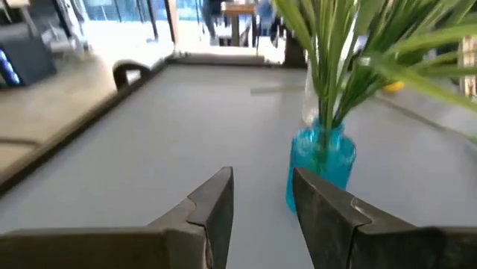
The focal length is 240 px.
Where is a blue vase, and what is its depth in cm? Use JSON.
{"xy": [326, 158], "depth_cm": 23.3}
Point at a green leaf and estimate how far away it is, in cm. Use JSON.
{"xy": [384, 66], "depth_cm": 12.6}
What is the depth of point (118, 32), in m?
3.80
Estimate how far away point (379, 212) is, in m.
0.07
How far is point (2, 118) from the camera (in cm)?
203.1
